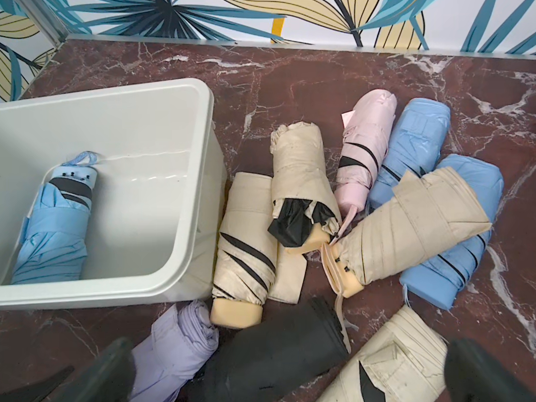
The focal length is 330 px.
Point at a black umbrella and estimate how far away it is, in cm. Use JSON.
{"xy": [266, 365], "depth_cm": 30.9}
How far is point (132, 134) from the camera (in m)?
0.41
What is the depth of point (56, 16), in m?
0.73
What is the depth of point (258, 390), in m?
0.30
